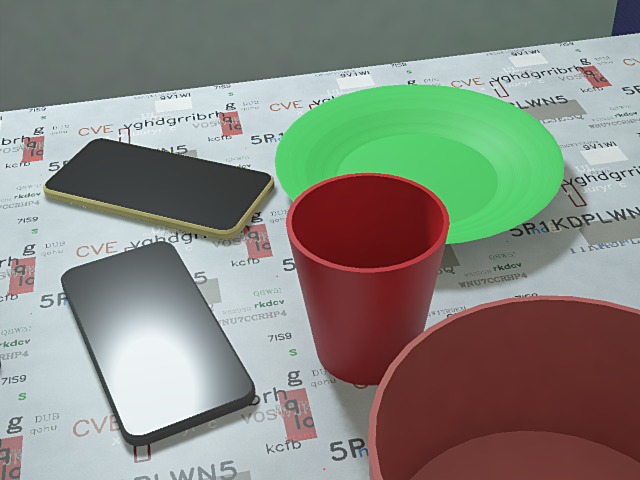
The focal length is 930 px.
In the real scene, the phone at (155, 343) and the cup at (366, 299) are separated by 144 mm, point to point.
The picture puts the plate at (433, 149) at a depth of 699 mm.
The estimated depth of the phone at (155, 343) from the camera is 541 mm.
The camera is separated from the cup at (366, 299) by 466 mm.
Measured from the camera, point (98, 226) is 644 mm away.
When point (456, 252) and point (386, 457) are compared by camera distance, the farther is point (456, 252).
